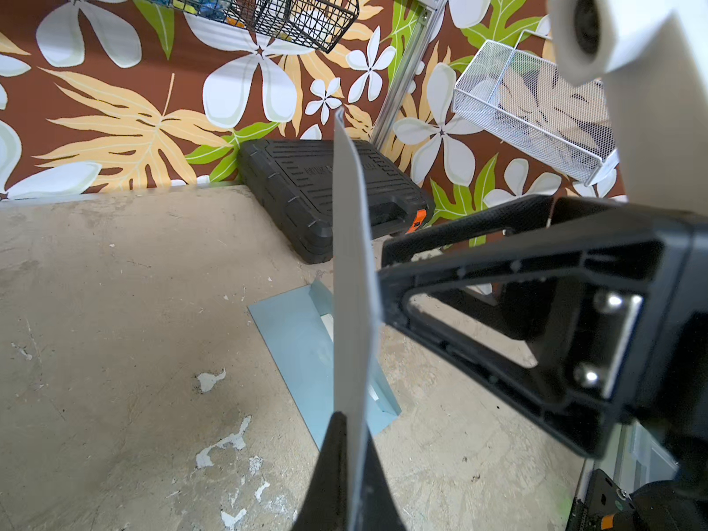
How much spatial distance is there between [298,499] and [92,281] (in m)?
0.337

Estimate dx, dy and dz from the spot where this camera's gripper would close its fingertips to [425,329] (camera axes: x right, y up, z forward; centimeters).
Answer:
(2.6, 2.8, 0.6)

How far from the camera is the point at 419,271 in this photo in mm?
97

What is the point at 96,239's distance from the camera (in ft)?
1.306

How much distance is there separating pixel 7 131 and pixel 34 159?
0.133 feet

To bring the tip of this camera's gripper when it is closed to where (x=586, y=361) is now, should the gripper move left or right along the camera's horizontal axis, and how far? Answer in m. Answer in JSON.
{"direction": "right", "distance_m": 0.067}

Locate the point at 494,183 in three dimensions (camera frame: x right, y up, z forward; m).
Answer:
(0.311, 0.171, 0.663)

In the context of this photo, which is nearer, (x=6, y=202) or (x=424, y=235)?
(x=424, y=235)

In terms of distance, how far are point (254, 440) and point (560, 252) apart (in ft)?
1.103

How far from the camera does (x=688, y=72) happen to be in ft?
0.261

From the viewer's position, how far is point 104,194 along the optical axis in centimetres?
45.9

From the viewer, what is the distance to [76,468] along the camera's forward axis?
252 millimetres

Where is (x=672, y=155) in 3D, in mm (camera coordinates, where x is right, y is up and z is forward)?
(100, 33, 94)

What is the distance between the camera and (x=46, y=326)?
1.019ft

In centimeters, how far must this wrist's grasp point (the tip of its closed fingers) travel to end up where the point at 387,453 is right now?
31.2

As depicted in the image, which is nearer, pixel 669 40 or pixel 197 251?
pixel 669 40

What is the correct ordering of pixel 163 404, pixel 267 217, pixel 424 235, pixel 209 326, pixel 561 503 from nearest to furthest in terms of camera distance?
pixel 424 235 < pixel 163 404 < pixel 209 326 < pixel 561 503 < pixel 267 217

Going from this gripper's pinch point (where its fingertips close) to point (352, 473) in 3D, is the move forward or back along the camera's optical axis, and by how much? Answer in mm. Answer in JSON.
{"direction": "back", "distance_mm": 25}

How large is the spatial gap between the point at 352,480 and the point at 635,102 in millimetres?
138

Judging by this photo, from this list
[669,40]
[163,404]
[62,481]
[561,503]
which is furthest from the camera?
[561,503]

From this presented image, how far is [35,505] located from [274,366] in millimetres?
216

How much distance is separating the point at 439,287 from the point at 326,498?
62 millimetres

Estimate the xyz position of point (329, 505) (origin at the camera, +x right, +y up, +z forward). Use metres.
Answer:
(-0.005, -0.046, 0.061)

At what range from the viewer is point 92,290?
1.157 ft

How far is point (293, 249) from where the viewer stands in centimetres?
52.8

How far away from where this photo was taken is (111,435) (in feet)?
0.902
